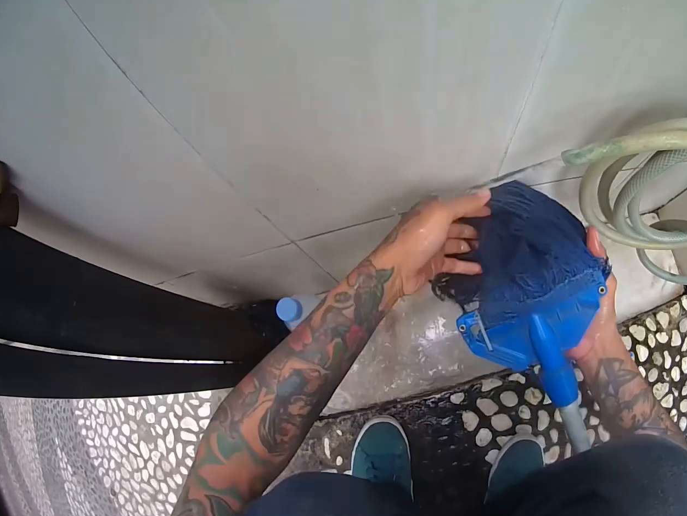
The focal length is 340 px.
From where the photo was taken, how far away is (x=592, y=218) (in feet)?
1.139

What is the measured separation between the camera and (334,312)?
290 mm

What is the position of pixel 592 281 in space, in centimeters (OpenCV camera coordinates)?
(23.8, 2.2, 26.1)

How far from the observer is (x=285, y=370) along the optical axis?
0.901 feet

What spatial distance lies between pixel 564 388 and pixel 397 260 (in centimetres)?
23.5

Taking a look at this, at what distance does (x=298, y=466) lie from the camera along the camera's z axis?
0.551m

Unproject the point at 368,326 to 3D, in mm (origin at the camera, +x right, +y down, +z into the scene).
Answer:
(22, 62, 302)

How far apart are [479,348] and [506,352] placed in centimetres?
3.2

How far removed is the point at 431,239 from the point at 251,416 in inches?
8.82

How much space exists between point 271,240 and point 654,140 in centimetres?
42.6

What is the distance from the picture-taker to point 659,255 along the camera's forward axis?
503mm

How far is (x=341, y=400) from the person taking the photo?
614mm

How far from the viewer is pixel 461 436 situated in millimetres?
510

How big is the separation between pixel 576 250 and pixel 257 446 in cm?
35.5

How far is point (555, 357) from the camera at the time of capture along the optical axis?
0.298 meters

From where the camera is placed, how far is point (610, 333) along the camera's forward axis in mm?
279

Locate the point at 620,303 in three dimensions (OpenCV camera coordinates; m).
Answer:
(0.562, 0.096, 0.515)

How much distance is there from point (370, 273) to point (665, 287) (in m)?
0.704
